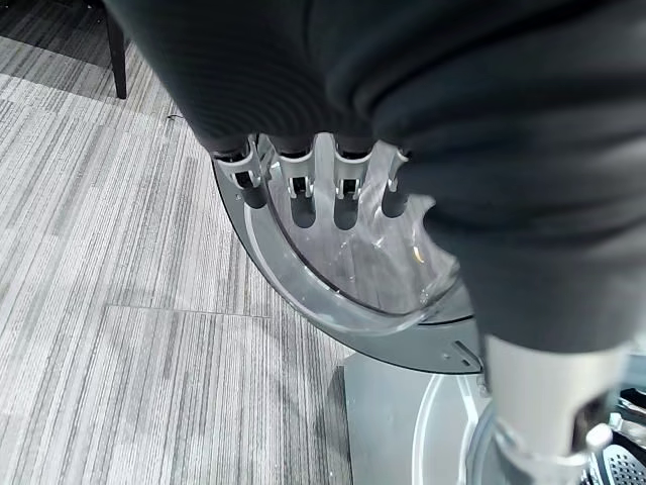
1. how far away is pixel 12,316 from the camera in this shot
443 mm
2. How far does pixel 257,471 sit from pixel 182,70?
554 mm
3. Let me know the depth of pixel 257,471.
480 mm
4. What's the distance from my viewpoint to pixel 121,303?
512 mm
